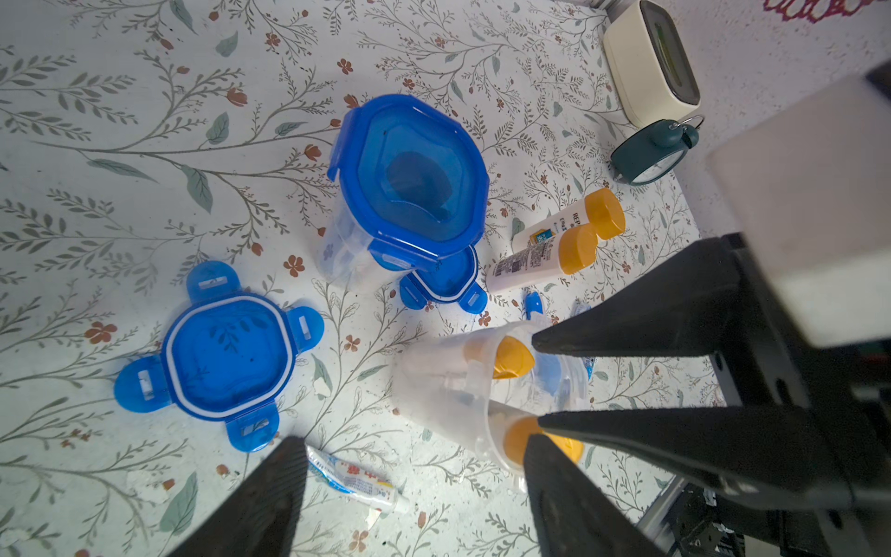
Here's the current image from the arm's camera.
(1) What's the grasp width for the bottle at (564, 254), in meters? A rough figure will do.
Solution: 0.03 m.
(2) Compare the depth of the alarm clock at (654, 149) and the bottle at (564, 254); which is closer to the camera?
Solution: The bottle.
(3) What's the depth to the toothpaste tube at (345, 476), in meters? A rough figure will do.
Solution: 0.23 m.
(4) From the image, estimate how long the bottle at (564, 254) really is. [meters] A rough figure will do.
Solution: 0.12 m.
